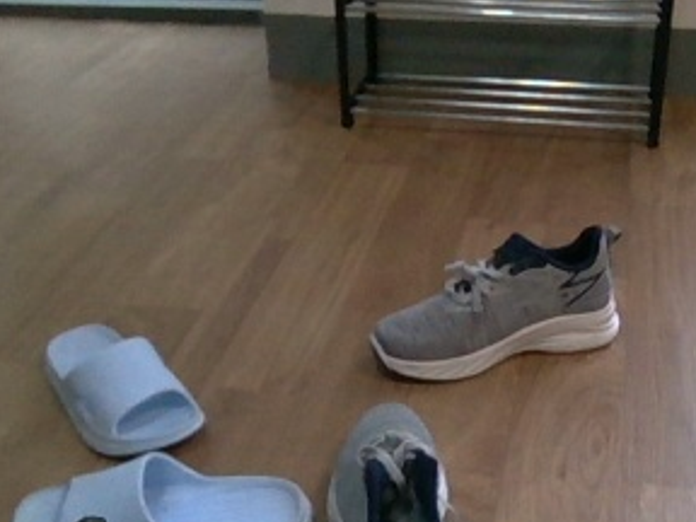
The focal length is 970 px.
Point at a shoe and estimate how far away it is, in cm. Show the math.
Pixel: (523, 300)
Endpoints: (372, 333), (610, 279)
Span in pixels = √((610 - 372)² + (333 - 279)²) = 244 px
Actual span ≈ 24.8 cm
Distance from the camera = focal length × actual span / span in pixels = 970 × 24.8 / 244 = 98.6 cm
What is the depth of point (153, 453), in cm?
80.4
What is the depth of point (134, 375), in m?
0.889
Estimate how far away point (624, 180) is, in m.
1.418
